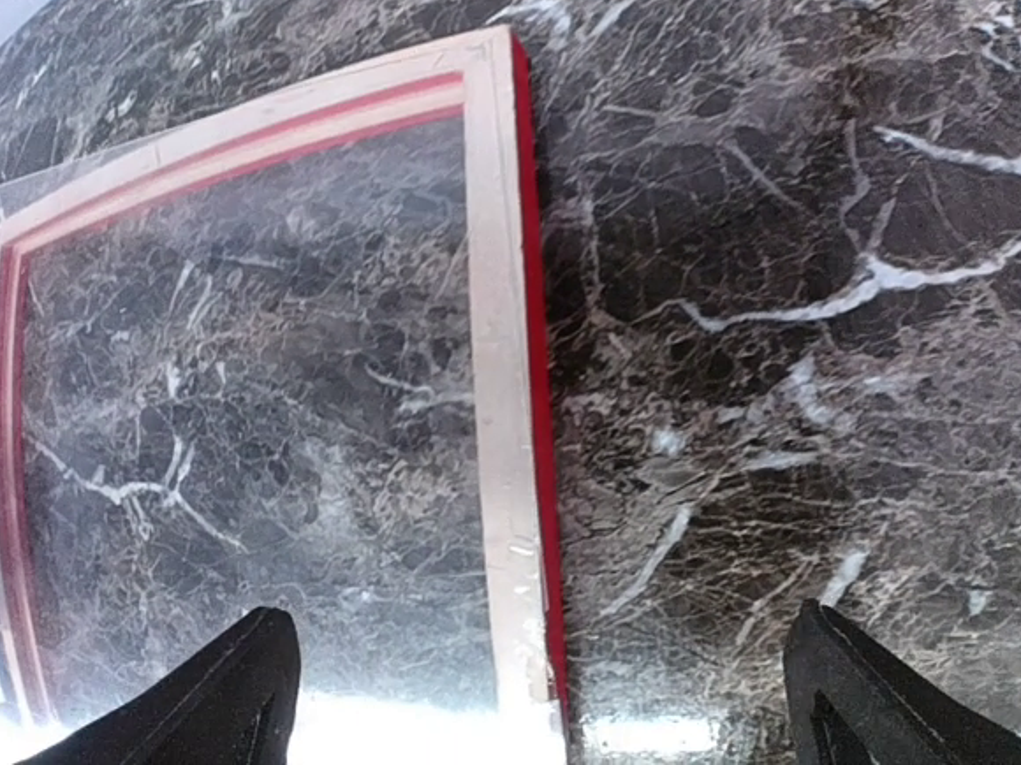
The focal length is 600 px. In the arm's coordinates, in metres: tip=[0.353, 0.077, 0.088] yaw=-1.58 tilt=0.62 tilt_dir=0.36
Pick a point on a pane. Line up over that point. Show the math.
Pane: at (249, 394)
Going straight down, the gripper lands at: (610, 555)
Gap right in the image ≈ -0.133 m
Gap up in the image ≈ 0.049 m
Image right, in the arm's axes = (cos(yaw), sin(yaw)) = (cos(-1.58), sin(-1.58)) = (-0.009, -1.000)
Image up, in the arm's axes = (-sin(yaw), cos(yaw)) = (1.000, -0.009)
Move = gap right · image right + gap up · image up = -0.133 · (-0.009, -1.000) + 0.049 · (1.000, -0.009) = (0.050, 0.133) m
Goal = tip + move = (0.353, 0.077) + (0.050, 0.133) = (0.403, 0.210) m
Distance to move = √(0.050² + 0.133²) = 0.142 m
Lined up before the move (within 0.02 m)? 0.142 ≥ 0.02, so no
